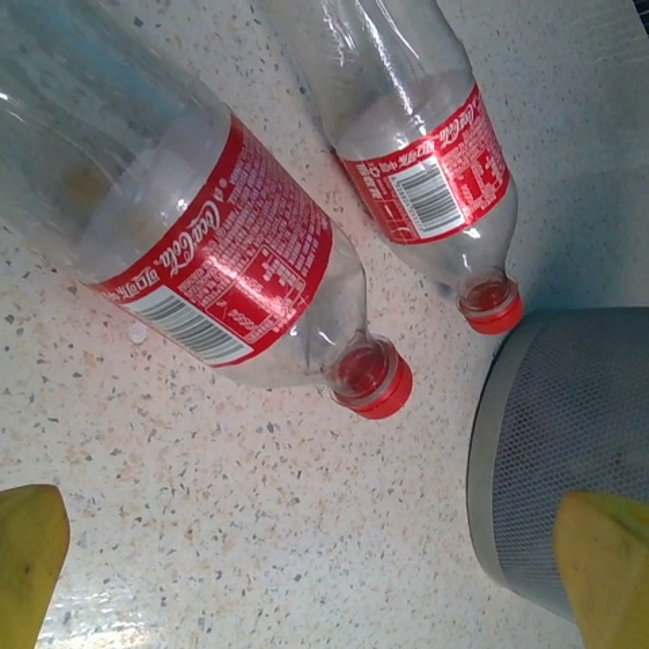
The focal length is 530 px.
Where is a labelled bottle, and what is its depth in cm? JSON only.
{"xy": [95, 145], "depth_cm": 11.8}
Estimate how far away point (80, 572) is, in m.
0.169
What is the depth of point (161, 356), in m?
0.185
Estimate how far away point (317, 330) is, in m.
0.158
